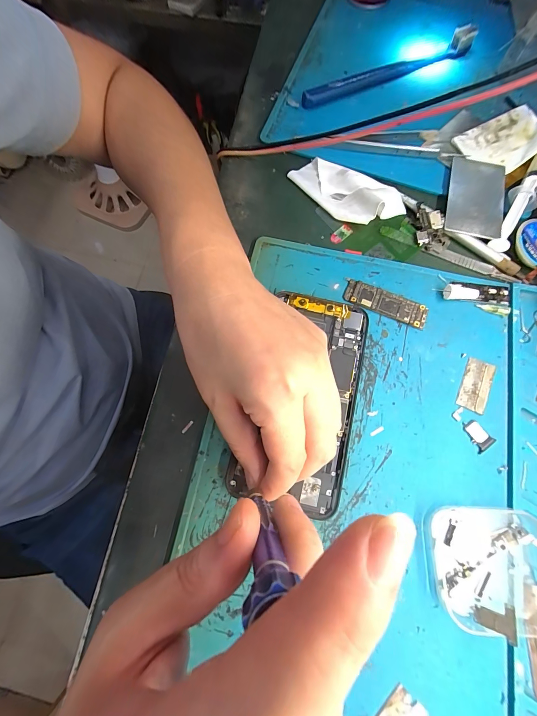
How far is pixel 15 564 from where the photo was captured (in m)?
0.462

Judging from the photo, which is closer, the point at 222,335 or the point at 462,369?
the point at 222,335

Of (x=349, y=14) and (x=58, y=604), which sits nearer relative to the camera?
(x=349, y=14)

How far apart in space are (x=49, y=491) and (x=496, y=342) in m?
0.450

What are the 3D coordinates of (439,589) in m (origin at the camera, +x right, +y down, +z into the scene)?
(0.105, 0.142, 0.178)

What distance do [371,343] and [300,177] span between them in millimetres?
163

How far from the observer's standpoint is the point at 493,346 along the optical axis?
21.8 cm

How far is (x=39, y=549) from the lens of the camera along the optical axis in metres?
0.384

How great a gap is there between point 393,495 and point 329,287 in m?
0.156

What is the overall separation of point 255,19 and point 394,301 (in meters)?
0.777

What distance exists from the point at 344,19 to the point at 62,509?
65.5cm

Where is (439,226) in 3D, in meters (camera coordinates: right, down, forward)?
(0.140, -0.107, 0.236)

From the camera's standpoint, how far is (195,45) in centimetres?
75.0

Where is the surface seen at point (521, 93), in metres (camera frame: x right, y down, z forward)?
(0.237, -0.247, 0.270)

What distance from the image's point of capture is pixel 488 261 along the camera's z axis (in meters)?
0.235

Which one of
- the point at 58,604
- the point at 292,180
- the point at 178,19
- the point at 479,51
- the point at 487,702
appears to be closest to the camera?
the point at 487,702

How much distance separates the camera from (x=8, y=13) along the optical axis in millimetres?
176

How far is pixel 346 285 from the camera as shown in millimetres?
230

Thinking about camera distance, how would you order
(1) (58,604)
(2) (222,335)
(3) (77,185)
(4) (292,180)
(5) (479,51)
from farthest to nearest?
(3) (77,185) → (1) (58,604) → (5) (479,51) → (4) (292,180) → (2) (222,335)

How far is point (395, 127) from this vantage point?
0.248m

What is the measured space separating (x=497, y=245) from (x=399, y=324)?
10.7cm

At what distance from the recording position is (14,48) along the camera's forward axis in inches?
6.91
